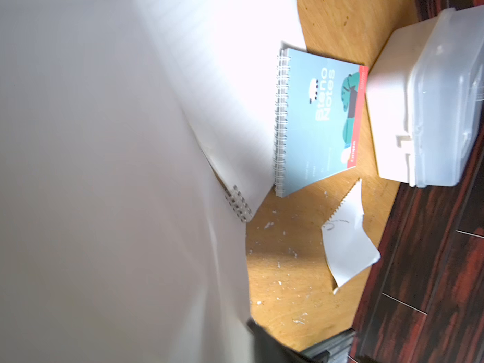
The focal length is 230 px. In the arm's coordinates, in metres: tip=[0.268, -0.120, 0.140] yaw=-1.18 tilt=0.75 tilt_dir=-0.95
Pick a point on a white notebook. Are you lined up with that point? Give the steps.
White notebook: pixel (219, 39)
Where the gripper would land if it went straight down: (114, 235)
Offset right in the picture ≈ 0.099 m
Offset up in the picture ≈ 0.142 m
Picture right, in the arm's axes = (cos(yaw), sin(yaw)) = (cos(-1.18), sin(-1.18)) = (0.381, -0.925)
Picture up, in the arm's axes = (-sin(yaw), cos(yaw)) = (0.925, 0.381)
Move = offset right × picture right + offset up × picture up = 0.099 × (0.381, -0.925) + 0.142 × (0.925, 0.381) = (0.169, -0.037) m
Goal = tip + move = (0.268, -0.120) + (0.169, -0.037) = (0.437, -0.157) m
Distance to move = √(0.169² + (-0.037)²) = 0.173 m
Lined up (within 0.02 m)? 0.173 ≥ 0.02, so no
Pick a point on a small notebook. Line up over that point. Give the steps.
Small notebook: pixel (320, 87)
Where the gripper would land if it went straight down: (114, 235)
Offset right in the picture ≈ 0.265 m
Offset up in the picture ≈ 0.122 m
Picture right, in the arm's axes = (cos(yaw), sin(yaw)) = (cos(-1.18), sin(-1.18)) = (0.381, -0.925)
Picture up, in the arm's axes = (-sin(yaw), cos(yaw)) = (0.925, 0.381)
Move = offset right × picture right + offset up × picture up = 0.265 × (0.381, -0.925) + 0.122 × (0.925, 0.381) = (0.214, -0.199) m
Goal = tip + move = (0.268, -0.120) + (0.214, -0.199) = (0.482, -0.319) m
Distance to move = √(0.214² + (-0.199)²) = 0.292 m
Lined up before moving (within 0.02 m)? 0.292 ≥ 0.02, so no
